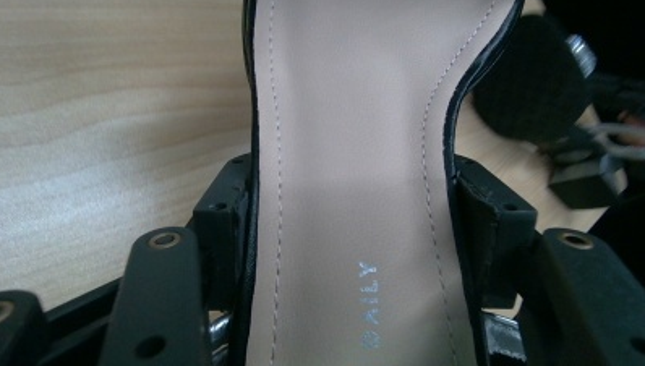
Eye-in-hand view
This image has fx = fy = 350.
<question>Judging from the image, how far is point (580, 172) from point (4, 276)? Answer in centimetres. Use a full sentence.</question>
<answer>The straight-line distance between point (580, 172) and point (4, 276) is 45.7 cm.</answer>
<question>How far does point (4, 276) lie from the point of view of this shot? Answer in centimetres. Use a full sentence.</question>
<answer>Looking through the camera, point (4, 276) is about 13.0 cm away.</answer>
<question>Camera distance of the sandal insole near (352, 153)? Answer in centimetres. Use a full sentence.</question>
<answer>In camera coordinates, the sandal insole near (352, 153) has a depth of 9.4 cm.</answer>
